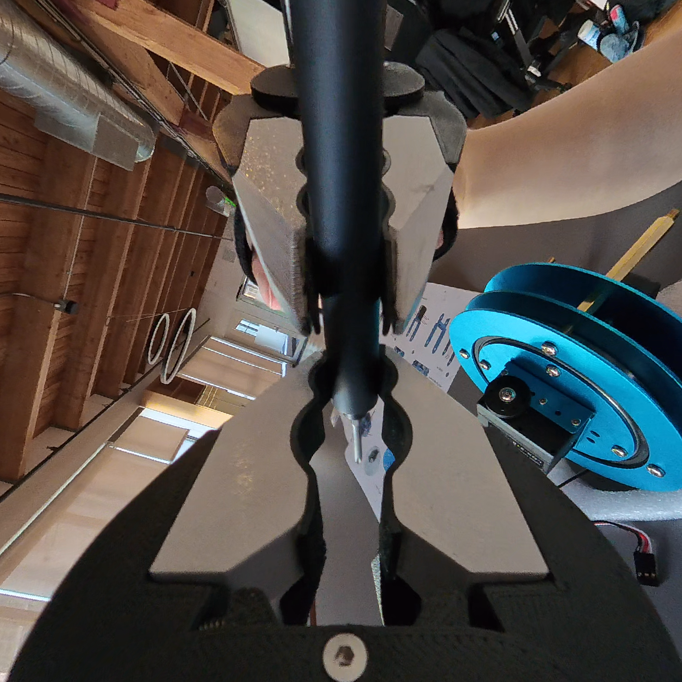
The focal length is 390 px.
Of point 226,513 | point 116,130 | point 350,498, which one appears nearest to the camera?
point 226,513

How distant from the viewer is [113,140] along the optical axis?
2.98 meters

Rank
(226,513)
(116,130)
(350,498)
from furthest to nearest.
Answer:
(116,130) → (350,498) → (226,513)

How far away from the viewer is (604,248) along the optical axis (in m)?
0.28

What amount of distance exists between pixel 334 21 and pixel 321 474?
738 mm

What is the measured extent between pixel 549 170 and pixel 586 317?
130 mm

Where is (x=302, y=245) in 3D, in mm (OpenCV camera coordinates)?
(-9, -23, 102)

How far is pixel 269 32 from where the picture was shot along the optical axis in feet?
16.45

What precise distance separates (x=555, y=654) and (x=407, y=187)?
11.3 centimetres

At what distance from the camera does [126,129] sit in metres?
3.08

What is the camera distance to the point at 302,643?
4.7 centimetres

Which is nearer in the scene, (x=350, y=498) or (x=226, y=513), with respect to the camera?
(x=226, y=513)

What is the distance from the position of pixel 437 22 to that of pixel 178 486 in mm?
3623

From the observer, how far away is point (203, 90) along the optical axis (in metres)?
5.48

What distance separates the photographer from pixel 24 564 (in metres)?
3.31

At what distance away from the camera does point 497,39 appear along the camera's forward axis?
2.81m

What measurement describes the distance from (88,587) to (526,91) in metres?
3.52

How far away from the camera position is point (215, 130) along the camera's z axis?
15.0cm

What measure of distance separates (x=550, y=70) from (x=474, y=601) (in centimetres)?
407.1

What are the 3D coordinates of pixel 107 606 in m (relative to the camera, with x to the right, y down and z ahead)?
(-0.036, 0.041, 0.056)

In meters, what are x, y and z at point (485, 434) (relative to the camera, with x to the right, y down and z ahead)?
(0.035, 0.023, 0.089)

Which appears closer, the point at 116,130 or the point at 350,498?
the point at 350,498
